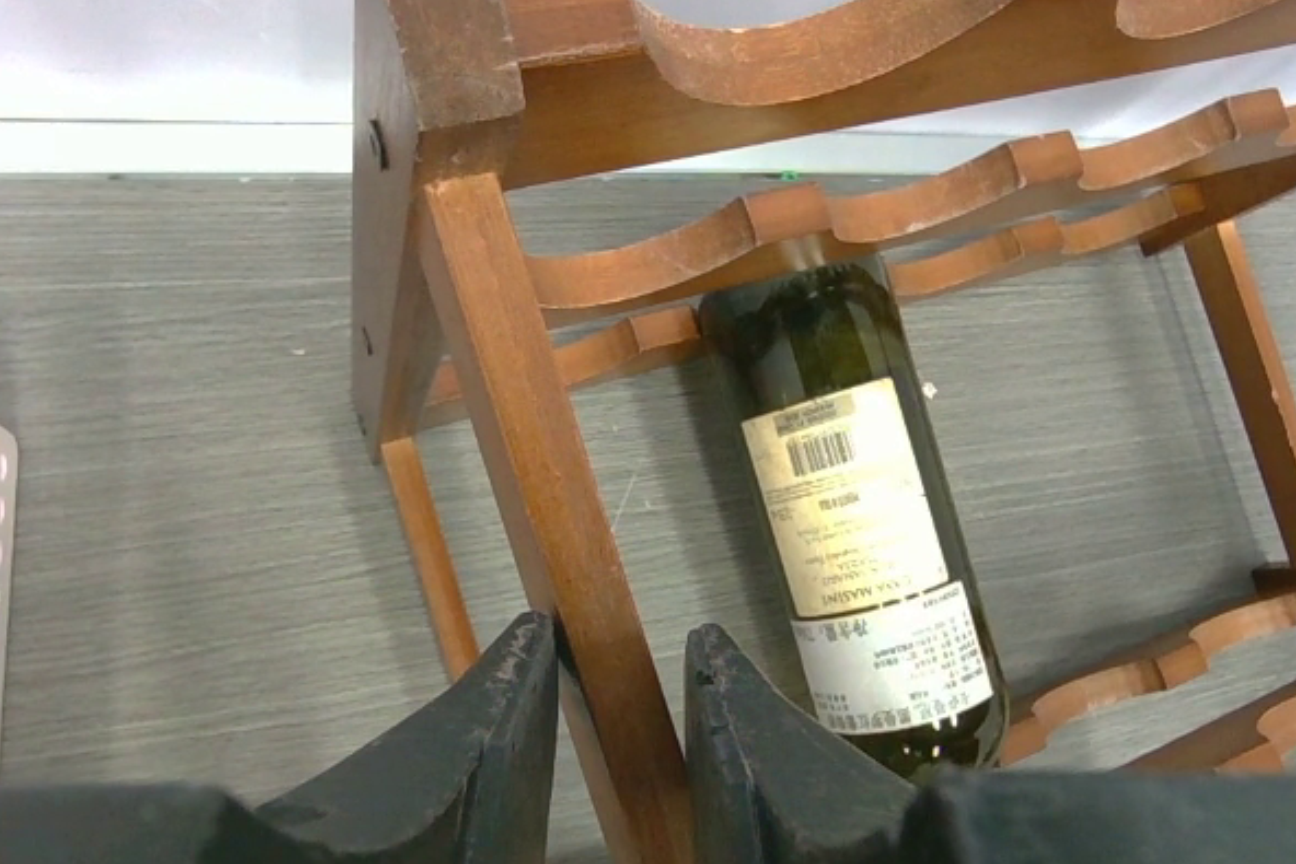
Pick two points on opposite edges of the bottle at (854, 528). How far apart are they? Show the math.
True size ≈ 6.7 cm
Edges: (775, 552), (949, 500)
Size in the image = √((949 - 775)² + (552 - 500)²) = 182 px
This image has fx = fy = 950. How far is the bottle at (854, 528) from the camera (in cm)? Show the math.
Distance = focal length × true size / size in the image = 950 × 6.7 / 182 = 35.0 cm
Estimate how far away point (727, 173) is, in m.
0.43
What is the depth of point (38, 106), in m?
0.36
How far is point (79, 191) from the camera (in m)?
0.35
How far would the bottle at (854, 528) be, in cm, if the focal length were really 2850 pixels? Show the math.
Distance = focal length × true size / size in the image = 2850 × 6.7 / 182 = 104.9 cm
